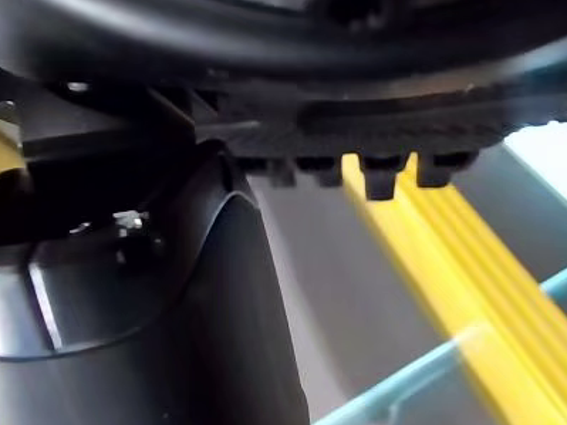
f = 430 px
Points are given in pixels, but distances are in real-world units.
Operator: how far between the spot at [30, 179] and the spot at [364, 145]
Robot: 5.3 cm
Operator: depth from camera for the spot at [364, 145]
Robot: 7.4 cm
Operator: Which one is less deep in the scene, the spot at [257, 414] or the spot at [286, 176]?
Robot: the spot at [257, 414]
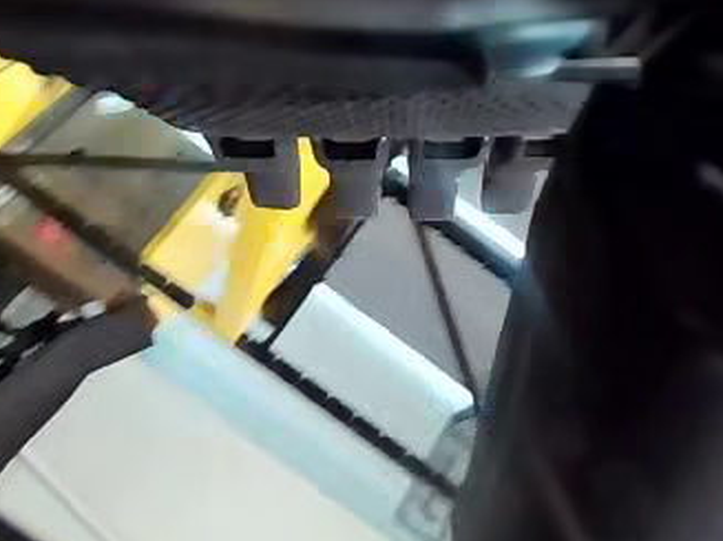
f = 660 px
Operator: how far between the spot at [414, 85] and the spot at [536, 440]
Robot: 3.4 cm
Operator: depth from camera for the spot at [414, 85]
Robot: 6.3 cm
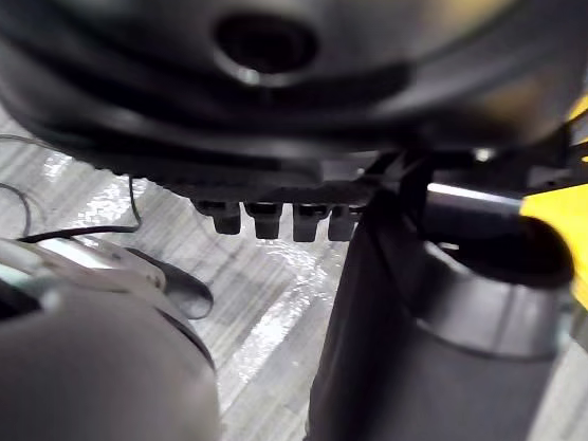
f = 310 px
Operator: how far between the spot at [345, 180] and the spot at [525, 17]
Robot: 3.7 cm
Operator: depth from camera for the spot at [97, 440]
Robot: 9.8 cm
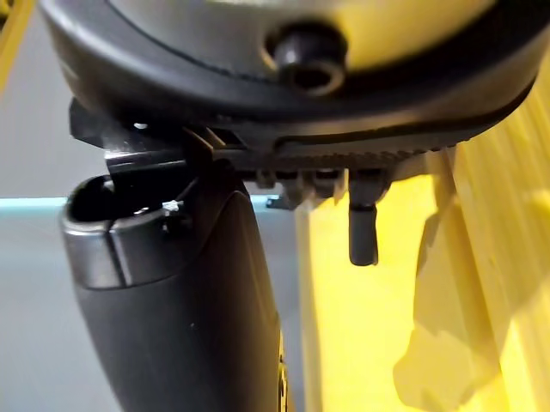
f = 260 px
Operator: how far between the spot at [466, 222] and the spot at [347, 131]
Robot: 9.0 cm
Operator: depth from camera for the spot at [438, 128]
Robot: 7.1 cm
